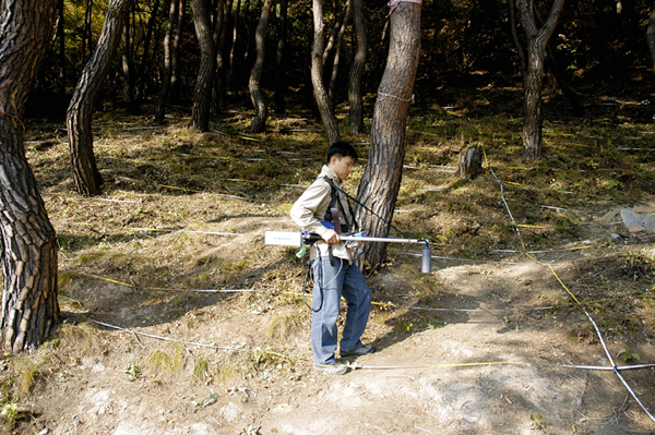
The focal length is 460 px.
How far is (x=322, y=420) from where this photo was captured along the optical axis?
10.7 feet

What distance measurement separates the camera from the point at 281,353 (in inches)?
163

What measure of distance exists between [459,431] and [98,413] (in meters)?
2.69

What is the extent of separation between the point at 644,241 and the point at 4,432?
6.88m

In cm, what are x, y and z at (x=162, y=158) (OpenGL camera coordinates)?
(-331, 118, -916)

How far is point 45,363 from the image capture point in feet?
12.6

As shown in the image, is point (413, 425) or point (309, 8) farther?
point (309, 8)

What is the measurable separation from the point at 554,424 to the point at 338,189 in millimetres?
2228

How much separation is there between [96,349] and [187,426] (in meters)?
1.32

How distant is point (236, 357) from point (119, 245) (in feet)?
9.96

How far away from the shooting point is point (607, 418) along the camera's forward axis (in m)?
3.06

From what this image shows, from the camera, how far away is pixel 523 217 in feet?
23.6

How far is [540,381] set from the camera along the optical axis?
3.40 meters

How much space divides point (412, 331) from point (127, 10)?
23.2 ft

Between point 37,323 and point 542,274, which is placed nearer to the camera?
point 37,323

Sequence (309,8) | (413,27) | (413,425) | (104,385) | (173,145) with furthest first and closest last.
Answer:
1. (309,8)
2. (173,145)
3. (413,27)
4. (104,385)
5. (413,425)

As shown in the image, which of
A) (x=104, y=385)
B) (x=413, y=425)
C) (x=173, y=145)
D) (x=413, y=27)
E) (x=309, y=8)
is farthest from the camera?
(x=309, y=8)

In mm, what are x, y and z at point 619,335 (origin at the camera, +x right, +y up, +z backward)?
(2429, -980, -3803)

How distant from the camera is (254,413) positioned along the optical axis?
3.49 metres

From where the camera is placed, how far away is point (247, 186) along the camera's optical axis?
8398 mm

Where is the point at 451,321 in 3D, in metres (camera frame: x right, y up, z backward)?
(1.23, -1.03, -4.55)

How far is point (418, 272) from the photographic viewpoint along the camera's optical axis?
5473mm

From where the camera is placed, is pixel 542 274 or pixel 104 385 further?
pixel 542 274
